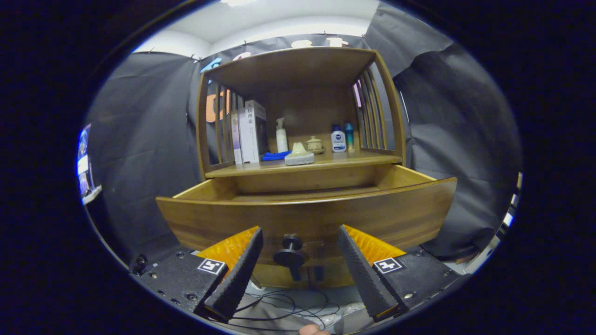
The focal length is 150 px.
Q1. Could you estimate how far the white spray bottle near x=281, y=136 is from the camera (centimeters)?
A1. Estimated at 61.9 centimeters.

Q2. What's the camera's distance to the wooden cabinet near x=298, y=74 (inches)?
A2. 17.8 inches.

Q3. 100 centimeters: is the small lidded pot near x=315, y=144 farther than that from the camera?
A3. no

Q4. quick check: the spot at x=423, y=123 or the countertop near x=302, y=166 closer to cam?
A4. Looks like the countertop near x=302, y=166.

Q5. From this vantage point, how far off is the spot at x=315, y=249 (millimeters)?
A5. About 153 millimeters.

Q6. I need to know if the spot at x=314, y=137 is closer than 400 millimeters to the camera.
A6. no

